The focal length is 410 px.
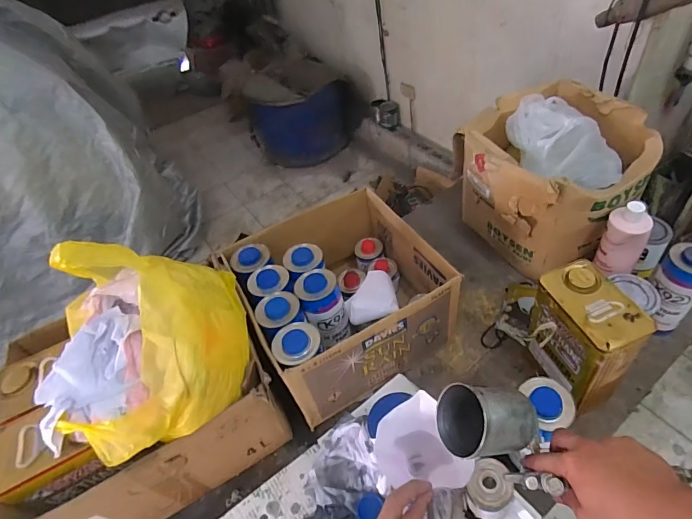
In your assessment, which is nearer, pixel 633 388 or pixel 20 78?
pixel 633 388

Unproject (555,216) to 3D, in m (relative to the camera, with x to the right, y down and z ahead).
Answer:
(0.444, -0.091, 0.812)

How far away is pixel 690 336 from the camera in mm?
789

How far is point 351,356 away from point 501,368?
1.139 feet

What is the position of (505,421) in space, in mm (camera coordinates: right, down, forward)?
(174, 176, 422)

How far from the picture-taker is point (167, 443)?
61.6cm

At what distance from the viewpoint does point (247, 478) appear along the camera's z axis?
0.774 meters

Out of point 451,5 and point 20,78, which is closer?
point 20,78

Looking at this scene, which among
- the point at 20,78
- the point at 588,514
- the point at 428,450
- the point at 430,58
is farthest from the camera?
the point at 430,58

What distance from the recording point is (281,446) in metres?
0.797

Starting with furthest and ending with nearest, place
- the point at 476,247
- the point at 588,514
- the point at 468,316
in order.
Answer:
the point at 476,247 → the point at 468,316 → the point at 588,514

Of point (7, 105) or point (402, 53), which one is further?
point (402, 53)

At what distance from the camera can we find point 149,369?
0.576 meters

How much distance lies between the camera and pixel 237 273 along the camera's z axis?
2.871 feet

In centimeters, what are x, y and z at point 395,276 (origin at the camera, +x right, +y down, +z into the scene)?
(12.3, 4.0, 96.5)

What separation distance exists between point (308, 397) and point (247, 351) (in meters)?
0.144

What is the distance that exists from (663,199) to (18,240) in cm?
251.3

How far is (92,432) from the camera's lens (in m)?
0.542

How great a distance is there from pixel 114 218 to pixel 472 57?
5.823 feet

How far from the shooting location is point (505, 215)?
0.897m

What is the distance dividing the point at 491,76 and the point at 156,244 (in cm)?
172.1

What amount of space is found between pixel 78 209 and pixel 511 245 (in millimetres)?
1707

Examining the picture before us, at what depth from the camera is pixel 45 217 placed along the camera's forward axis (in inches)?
66.85
